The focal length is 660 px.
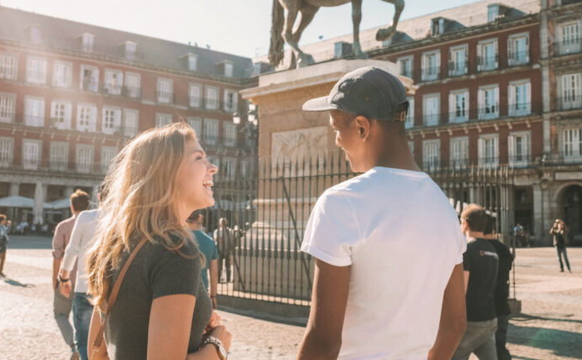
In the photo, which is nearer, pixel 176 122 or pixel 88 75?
pixel 176 122

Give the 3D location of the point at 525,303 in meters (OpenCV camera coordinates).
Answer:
(3.86, 2.03, 11.06)

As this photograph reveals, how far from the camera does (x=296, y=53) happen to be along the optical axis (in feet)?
30.8

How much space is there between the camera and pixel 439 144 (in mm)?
42981

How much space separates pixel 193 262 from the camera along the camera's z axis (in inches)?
74.1

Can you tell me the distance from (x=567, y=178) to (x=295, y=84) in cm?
3121

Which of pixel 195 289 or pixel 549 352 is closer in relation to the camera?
pixel 195 289

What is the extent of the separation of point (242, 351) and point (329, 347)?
522 cm

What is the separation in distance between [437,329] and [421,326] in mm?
180

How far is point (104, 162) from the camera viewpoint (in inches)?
1888

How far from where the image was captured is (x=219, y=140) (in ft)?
177

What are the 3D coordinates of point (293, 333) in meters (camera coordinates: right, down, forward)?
(0.02, 1.75, 7.62)

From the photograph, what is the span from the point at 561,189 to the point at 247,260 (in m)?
31.1

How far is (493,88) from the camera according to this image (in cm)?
4034

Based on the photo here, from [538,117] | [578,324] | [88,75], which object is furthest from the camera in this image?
[88,75]

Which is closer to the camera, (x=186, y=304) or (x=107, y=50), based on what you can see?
(x=186, y=304)

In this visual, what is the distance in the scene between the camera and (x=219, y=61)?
5603cm

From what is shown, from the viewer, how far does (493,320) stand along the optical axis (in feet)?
13.9

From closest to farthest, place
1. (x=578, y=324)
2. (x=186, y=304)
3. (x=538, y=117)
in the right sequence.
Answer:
(x=186, y=304)
(x=578, y=324)
(x=538, y=117)

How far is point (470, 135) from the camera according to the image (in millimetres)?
41304

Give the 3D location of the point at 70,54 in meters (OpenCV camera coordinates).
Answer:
(-15.60, -8.89, 46.04)

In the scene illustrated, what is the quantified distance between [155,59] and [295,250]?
45638mm

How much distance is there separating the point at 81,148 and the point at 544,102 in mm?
30921
